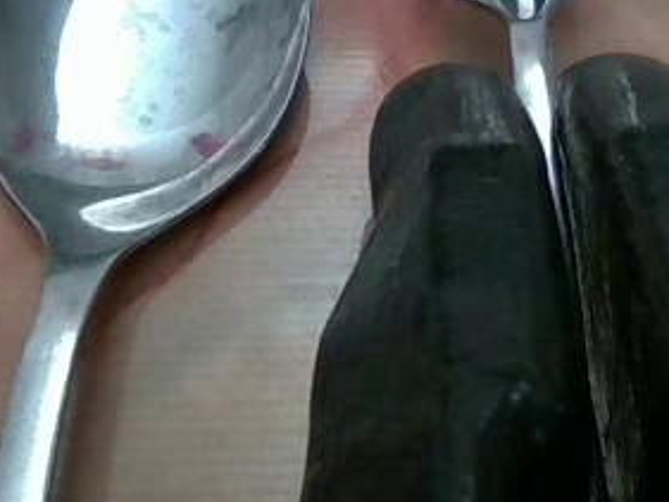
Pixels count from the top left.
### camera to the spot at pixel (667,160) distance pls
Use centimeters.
Approximately 7.6 centimetres.

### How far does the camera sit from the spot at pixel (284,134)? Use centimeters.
It's 11.8 centimetres away.

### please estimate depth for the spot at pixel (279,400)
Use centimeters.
10.0 centimetres or so.

